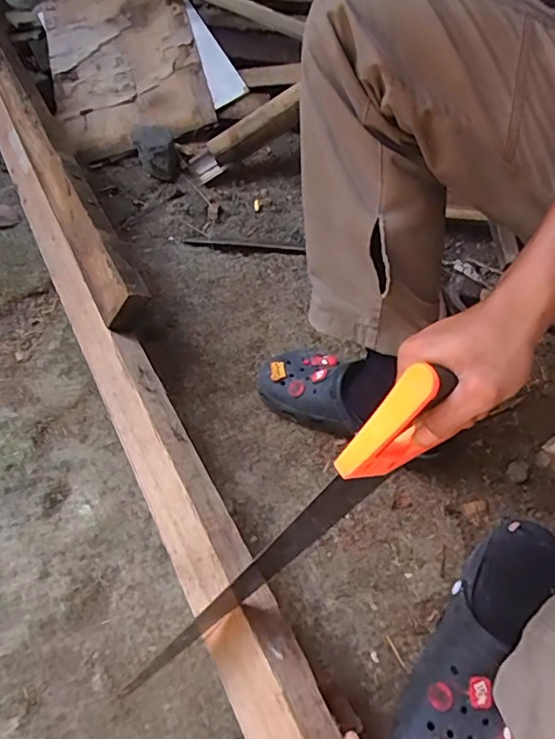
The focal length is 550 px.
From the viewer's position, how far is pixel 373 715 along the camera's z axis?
1.853 ft

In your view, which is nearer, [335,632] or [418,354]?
[418,354]

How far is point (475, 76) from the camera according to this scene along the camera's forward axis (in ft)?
1.362

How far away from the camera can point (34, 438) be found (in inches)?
28.83

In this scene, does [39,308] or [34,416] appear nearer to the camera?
[34,416]

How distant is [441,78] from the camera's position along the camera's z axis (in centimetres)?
41.9

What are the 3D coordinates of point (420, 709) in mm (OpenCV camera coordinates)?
(125, 294, 527)

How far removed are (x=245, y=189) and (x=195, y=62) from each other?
1.191 ft

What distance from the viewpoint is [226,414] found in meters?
0.750

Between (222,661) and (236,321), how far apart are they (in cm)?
46.6

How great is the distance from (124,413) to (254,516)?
0.195 metres

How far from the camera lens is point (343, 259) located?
575mm

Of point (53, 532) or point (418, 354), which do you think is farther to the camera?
point (53, 532)

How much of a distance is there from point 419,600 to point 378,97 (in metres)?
0.511

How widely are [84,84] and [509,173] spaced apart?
1.034 m

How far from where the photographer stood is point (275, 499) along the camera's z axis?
68.6 centimetres

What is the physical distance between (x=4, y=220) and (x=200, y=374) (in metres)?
0.531

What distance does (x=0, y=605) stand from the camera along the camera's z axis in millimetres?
625

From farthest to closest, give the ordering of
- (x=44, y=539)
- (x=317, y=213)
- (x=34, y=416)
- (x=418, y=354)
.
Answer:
1. (x=34, y=416)
2. (x=44, y=539)
3. (x=317, y=213)
4. (x=418, y=354)

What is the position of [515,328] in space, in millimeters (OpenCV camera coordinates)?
(158, -29, 366)

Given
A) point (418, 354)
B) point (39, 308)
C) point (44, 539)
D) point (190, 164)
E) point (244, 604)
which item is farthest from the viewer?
point (190, 164)

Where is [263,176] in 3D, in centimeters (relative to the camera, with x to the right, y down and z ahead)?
(-2.8, -38.7, 105.0)

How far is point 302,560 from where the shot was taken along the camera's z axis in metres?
0.644
